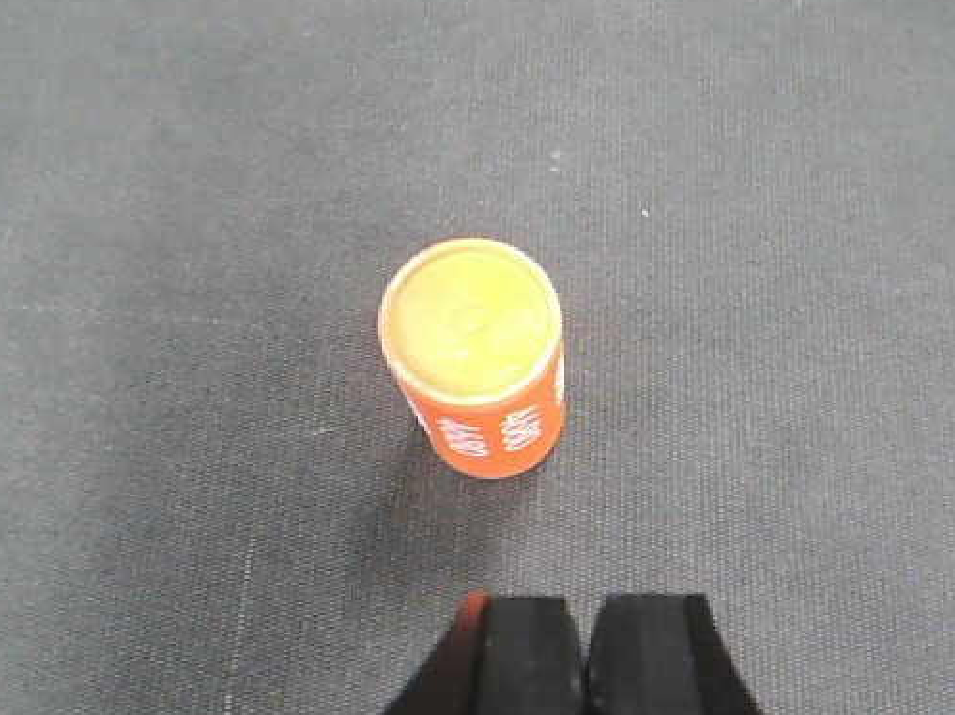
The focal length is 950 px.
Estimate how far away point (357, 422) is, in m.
0.305
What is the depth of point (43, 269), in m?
0.328
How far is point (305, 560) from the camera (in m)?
0.293
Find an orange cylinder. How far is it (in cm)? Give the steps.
Position in the image: (472, 361)
Opposite edges: (387, 361), (563, 355)
Size in the image = √((563 − 387)² + (361 − 355)²) = 176 px
True size ≈ 4.4 cm
Depth = focal length × true size ÷ size in the image = 950 × 4.4 ÷ 176 = 23.8 cm
